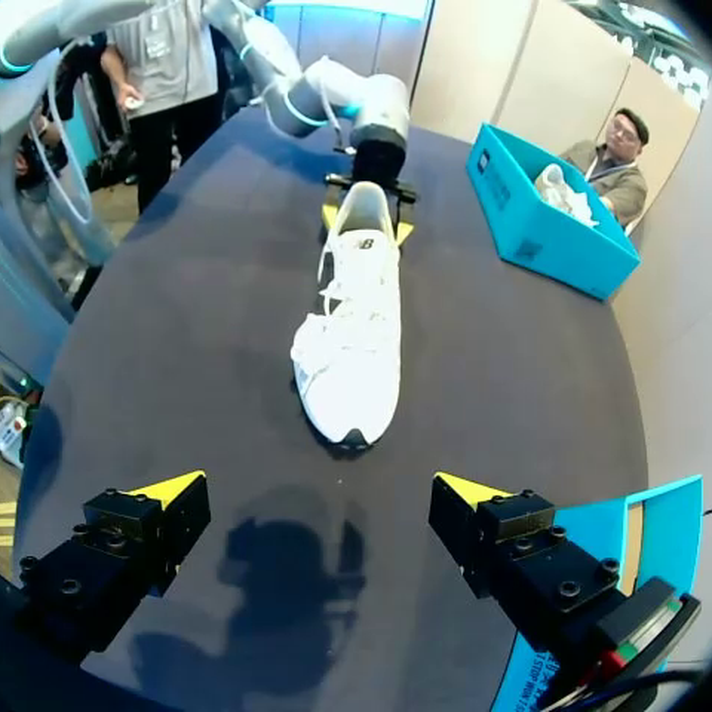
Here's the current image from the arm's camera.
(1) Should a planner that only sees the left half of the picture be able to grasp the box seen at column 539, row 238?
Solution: no
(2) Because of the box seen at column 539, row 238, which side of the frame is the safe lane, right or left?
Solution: left
